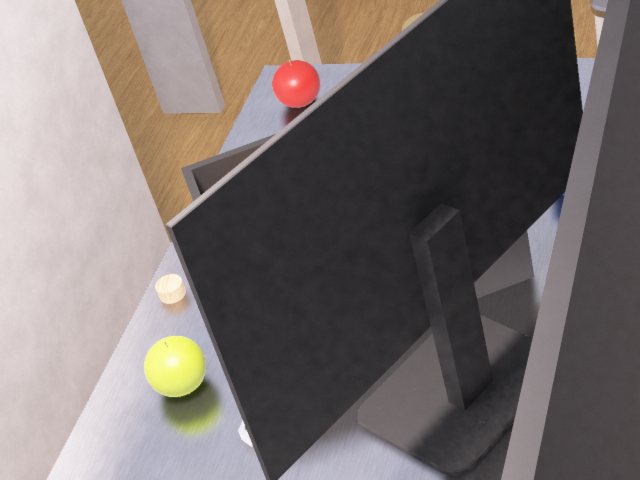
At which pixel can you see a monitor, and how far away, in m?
(390, 237), 1.333 m

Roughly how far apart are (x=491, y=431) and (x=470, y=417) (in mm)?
34

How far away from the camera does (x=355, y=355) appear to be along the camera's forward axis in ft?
4.449

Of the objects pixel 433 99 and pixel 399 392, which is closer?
pixel 433 99

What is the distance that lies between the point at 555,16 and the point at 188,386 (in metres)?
0.635

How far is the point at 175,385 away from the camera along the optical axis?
1602mm

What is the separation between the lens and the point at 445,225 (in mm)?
1352

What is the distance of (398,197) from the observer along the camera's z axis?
51.98 inches

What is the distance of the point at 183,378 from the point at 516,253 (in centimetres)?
44.9

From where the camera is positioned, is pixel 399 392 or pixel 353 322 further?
pixel 399 392

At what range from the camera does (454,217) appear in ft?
4.460

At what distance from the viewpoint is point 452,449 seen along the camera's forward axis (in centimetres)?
147.0

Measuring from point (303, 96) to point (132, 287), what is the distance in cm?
61.8

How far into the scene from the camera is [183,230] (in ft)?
3.636

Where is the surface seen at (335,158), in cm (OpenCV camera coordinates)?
(1.5, -7.8, 122.6)

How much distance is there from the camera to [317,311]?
128.3cm

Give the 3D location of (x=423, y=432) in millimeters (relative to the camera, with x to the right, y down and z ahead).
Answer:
(121, 225, 1498)

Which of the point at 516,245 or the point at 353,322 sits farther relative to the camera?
the point at 516,245
